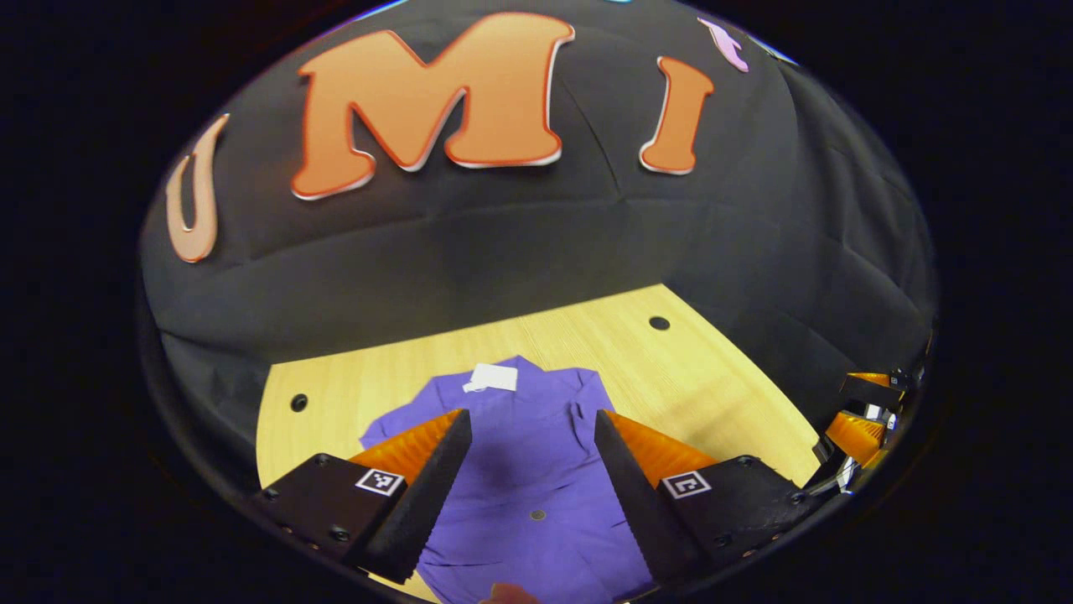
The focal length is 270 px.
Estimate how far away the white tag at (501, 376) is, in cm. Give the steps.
Physical size ≈ 9.4 cm
Edge pixels: (470, 378), (518, 376)
Apparent size = √((518 − 470)² + (378 − 376)²) = 48 px
Depth = focal length × physical size ÷ apparent size = 270 × 9.4 ÷ 48 = 52.9 cm
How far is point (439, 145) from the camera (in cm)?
27.3
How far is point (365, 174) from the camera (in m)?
0.262
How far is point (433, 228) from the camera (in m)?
0.377
